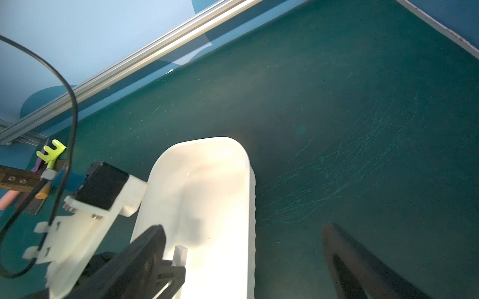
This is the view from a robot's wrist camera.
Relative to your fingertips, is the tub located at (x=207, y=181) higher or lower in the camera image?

The tub located at (x=207, y=181) is higher in the camera image.

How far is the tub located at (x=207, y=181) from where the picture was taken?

Close to 29.9 cm.

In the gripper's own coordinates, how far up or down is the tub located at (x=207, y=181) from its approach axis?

The gripper's vertical error to the tub located at (x=207, y=181), expressed in its own frame, is 10.1 cm down.

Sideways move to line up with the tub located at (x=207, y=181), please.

For the tub located at (x=207, y=181): 5.8 cm to the left.

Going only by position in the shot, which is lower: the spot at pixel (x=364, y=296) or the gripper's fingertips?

The spot at pixel (x=364, y=296) is lower in the shot.

